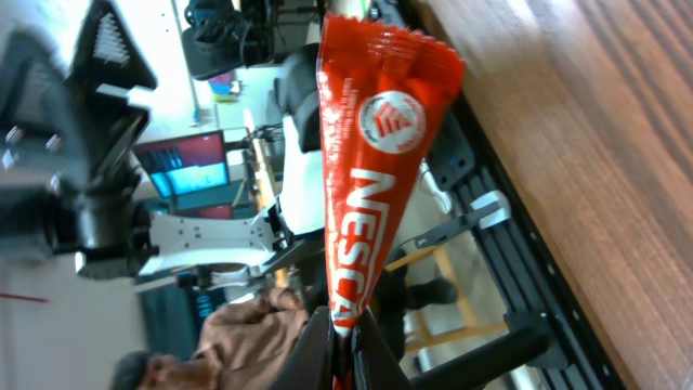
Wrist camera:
1. What depth does the camera see pixel x=572, y=61 at? (in m) Digits only.
0.236
2. Of pixel x=233, y=335 and pixel x=676, y=77, which has the smaller depth?
pixel x=676, y=77
3. Tell me: pixel x=500, y=148 or pixel x=593, y=77, which is nearer the camera?
pixel x=593, y=77
